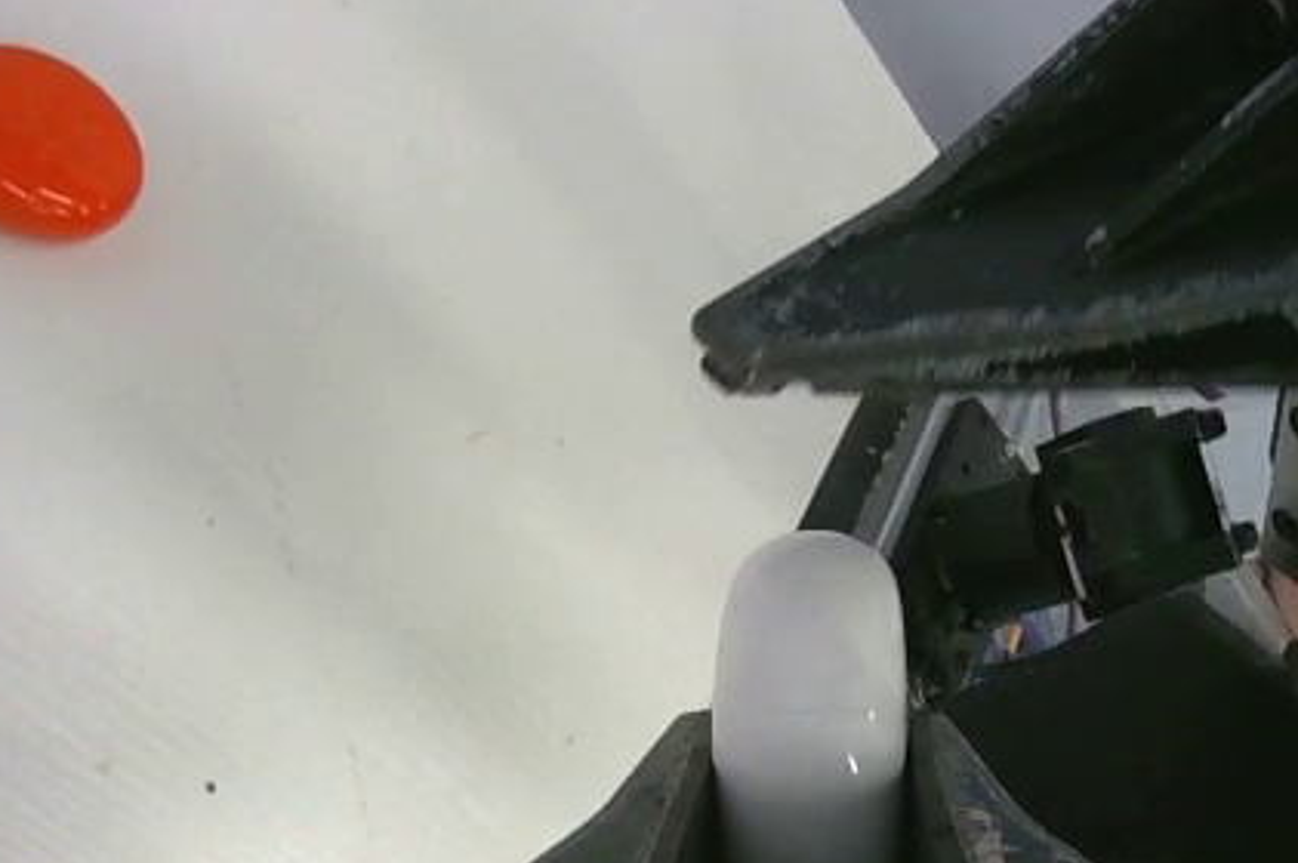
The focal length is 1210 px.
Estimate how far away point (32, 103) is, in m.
0.295
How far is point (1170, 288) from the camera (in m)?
0.106
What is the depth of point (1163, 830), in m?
0.166
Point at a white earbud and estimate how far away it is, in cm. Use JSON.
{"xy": [815, 639], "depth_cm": 12.1}
